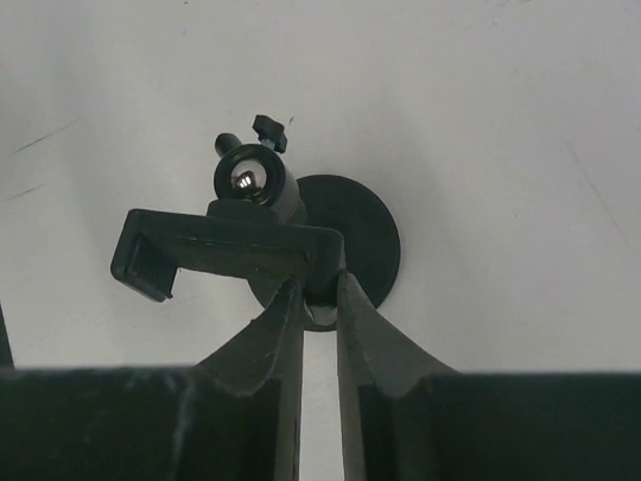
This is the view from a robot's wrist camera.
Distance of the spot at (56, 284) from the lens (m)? 0.364
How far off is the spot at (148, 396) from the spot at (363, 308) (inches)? 3.2
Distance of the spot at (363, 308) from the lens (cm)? 11.1
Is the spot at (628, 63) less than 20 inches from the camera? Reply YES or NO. YES
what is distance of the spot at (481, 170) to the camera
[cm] 33.2
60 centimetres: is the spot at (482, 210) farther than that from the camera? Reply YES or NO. NO
